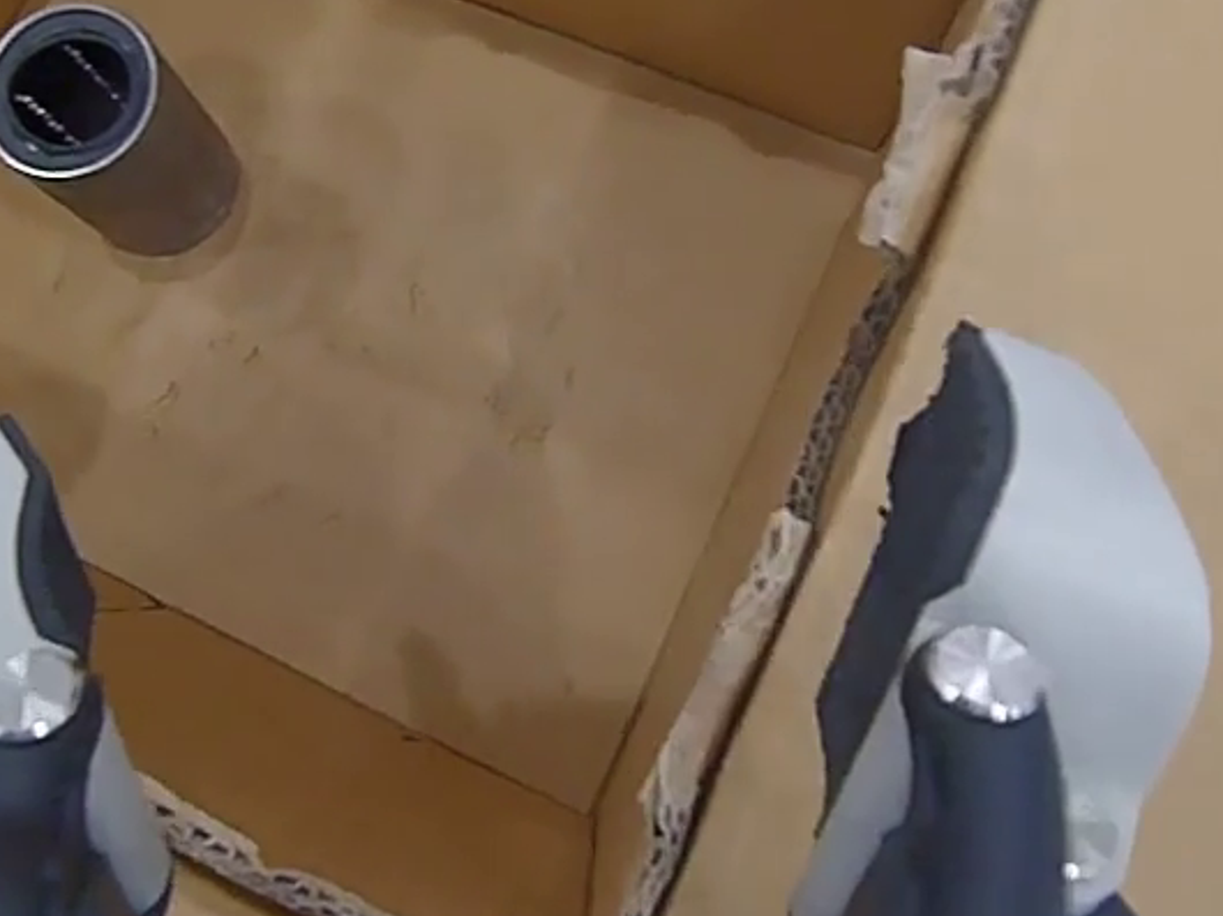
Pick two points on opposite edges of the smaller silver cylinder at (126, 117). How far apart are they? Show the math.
Real span ≈ 4.5 cm
Endpoints: (52, 192), (172, 71)
Span in pixels = sqrt((172 - 52)^2 + (192 - 71)^2) = 170 px
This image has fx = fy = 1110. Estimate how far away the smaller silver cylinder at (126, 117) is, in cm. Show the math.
Depth = focal length * real span / span in pixels = 1110 * 4.5 / 170 = 29.4 cm
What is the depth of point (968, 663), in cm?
7.9
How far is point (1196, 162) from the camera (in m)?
0.172
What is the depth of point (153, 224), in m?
0.331
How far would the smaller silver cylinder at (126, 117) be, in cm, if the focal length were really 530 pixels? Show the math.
Depth = focal length * real span / span in pixels = 530 * 4.5 / 170 = 14.0 cm
